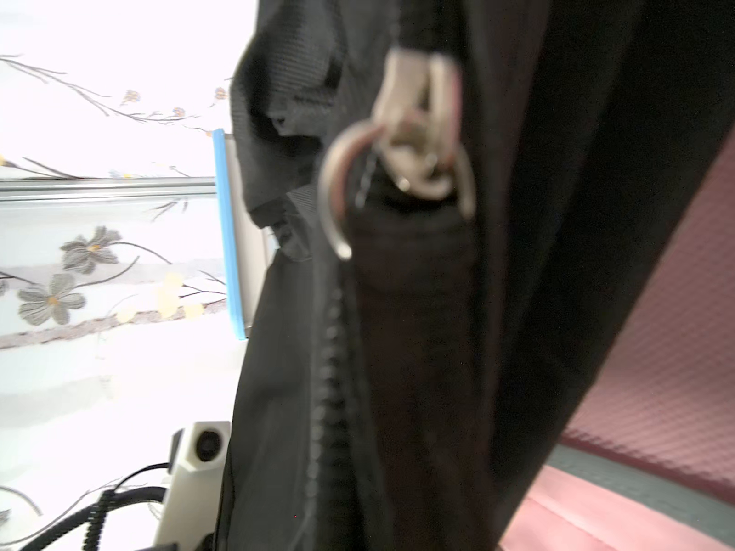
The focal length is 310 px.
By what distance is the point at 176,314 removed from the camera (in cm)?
67.9

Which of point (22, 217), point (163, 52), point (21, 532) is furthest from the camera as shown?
point (22, 217)

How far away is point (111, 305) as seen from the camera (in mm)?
645

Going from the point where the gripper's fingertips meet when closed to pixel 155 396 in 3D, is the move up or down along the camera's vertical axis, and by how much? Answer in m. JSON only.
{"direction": "down", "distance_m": 0.187}

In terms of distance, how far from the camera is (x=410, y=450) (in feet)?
0.171

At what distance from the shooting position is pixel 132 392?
627 millimetres

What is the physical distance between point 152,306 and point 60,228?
24.0cm

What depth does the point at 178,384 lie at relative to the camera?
0.656 metres

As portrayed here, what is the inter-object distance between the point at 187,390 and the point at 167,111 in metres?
0.515

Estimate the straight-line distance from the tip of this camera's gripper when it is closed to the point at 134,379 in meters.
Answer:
0.736

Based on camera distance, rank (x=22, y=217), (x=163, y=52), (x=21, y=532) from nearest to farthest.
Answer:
(x=163, y=52), (x=21, y=532), (x=22, y=217)

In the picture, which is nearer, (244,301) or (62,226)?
(244,301)

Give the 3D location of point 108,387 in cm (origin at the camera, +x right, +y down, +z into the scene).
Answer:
(-52.4, 21.1, 61.5)

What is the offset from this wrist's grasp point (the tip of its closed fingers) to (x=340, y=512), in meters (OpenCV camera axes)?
(-0.003, -0.013, -0.046)

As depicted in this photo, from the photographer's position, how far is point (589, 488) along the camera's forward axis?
0.105m

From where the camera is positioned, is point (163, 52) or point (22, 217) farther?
point (22, 217)

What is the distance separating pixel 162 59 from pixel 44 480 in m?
0.712

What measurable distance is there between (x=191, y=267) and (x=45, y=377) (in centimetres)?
31.8

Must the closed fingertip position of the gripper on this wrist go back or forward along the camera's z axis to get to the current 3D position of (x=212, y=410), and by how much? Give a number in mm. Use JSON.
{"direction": "forward", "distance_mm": 574}

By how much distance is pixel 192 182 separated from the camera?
71.8 centimetres

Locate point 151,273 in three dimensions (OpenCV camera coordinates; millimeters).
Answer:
(-482, -4, 679)

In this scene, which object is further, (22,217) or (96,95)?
(22,217)

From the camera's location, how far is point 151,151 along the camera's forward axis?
0.607 m

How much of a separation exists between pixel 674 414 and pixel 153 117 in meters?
0.698

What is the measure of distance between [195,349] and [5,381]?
31.8cm

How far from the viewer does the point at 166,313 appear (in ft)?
2.209

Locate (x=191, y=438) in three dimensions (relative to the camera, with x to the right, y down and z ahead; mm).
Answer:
(-131, 113, 228)
